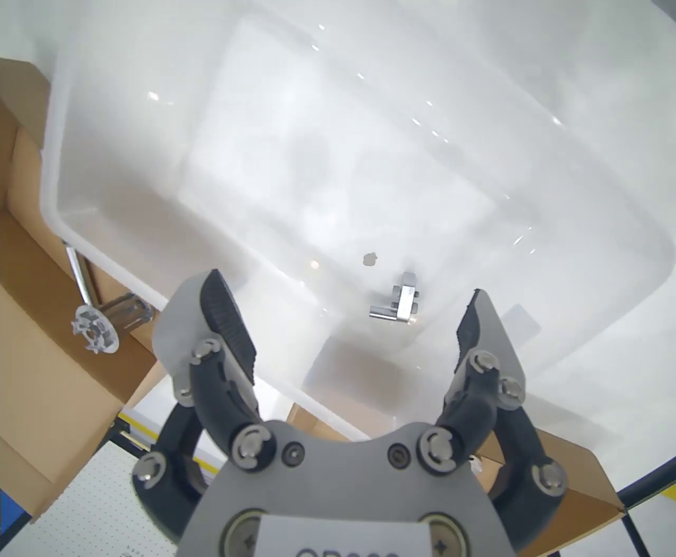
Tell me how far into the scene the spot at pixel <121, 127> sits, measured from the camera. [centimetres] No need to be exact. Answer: Its depth is about 20 cm.
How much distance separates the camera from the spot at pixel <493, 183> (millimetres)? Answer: Somewhere near 178 mm.
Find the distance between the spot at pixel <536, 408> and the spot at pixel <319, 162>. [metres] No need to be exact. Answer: I get 0.32 m.
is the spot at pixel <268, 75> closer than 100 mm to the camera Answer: nope
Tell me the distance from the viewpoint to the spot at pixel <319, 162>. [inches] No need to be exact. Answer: About 8 in.
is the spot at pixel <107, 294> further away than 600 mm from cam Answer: nope
